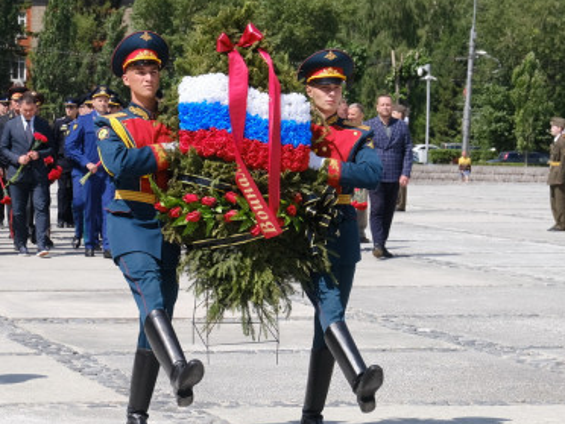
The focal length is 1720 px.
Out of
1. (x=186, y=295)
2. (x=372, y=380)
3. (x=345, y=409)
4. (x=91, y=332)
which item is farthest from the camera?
(x=186, y=295)

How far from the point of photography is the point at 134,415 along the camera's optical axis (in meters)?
7.87

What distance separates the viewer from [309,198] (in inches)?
305

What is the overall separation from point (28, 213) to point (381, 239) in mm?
4154

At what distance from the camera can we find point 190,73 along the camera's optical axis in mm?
7797

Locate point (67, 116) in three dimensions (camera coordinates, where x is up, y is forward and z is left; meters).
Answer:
(1.24, 22.11, 2.78)

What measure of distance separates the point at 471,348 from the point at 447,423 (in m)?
3.05

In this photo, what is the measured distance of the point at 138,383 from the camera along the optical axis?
7.87 m

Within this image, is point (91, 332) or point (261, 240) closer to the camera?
point (261, 240)

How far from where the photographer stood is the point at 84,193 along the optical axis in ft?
63.8

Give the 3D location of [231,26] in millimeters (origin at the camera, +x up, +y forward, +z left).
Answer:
(839, 7790, 231)

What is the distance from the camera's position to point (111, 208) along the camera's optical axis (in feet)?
25.6

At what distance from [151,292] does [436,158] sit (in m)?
68.8

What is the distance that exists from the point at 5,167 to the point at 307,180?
13116 millimetres

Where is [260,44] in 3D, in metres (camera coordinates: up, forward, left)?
(0.76, 7.83, 0.10)

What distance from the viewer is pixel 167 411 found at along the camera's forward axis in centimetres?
883

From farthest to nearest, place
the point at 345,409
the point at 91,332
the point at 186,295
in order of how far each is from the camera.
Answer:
the point at 186,295 > the point at 91,332 > the point at 345,409

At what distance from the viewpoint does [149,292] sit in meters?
7.69

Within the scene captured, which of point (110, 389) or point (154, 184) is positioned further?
point (110, 389)

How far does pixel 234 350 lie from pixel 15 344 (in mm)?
1460

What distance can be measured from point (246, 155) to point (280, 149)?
16 cm

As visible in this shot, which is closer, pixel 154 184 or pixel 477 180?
pixel 154 184

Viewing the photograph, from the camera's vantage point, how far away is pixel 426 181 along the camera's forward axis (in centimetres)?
5329
